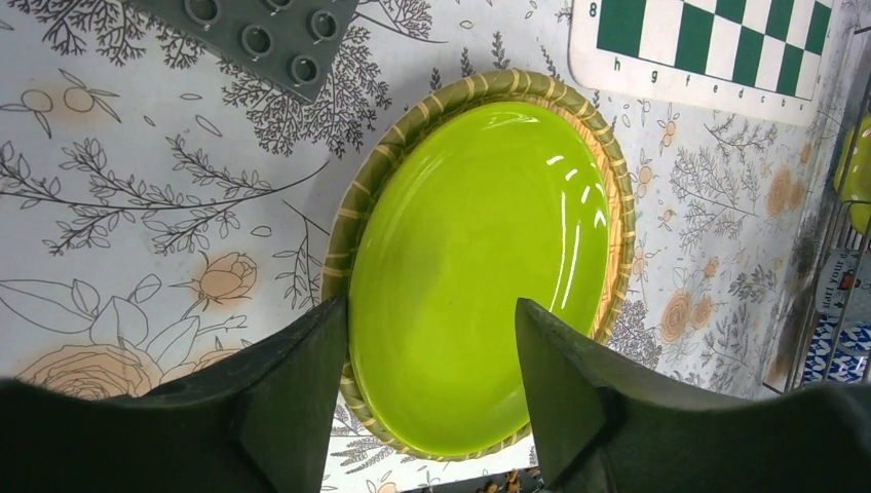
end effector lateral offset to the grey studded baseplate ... left 5 cm
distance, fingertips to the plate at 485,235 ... 6 cm
